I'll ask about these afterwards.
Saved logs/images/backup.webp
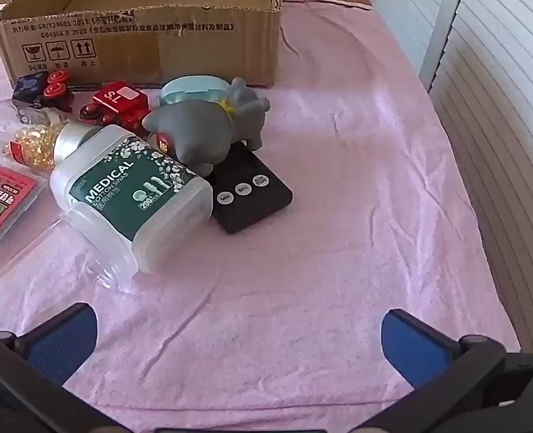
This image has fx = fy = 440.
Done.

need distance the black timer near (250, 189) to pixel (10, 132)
7.1 inches
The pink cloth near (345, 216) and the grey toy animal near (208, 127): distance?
4.2 inches
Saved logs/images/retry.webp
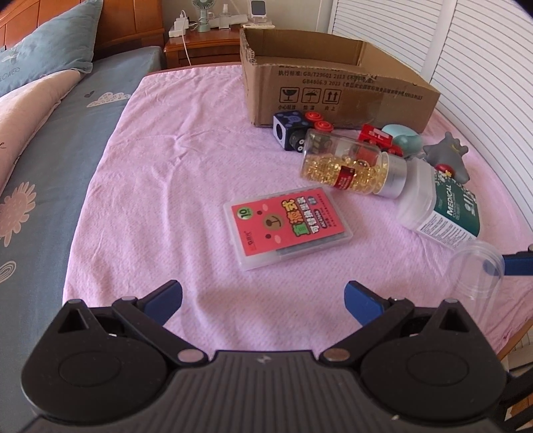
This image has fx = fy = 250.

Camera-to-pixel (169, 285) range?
4.9 inches
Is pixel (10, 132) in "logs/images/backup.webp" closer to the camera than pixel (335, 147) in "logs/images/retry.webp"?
Nope
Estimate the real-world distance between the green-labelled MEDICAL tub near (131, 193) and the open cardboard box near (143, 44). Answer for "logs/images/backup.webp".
6.2 inches
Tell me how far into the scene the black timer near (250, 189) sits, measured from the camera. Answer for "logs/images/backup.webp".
11.4 inches
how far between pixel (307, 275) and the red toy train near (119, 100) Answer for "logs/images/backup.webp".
7.4 inches
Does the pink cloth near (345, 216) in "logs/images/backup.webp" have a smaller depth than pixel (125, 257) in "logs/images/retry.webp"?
Nope
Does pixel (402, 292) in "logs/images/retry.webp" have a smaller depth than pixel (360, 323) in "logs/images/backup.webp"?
Yep
